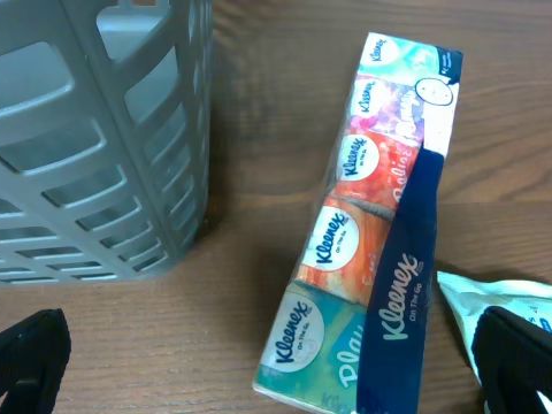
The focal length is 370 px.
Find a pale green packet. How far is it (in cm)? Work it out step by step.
Location: (308, 363)
Opposite edges: (270, 334), (358, 365)
Span in the image = sqrt((358 - 270)**2 + (365 - 334)**2) = 93 px
Real span ~ 4.2 cm
Depth = focal length * real span / span in the image = 370 * 4.2 / 93 = 16.7 cm
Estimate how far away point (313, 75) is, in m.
0.34
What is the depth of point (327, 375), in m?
0.17
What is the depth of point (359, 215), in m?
0.20
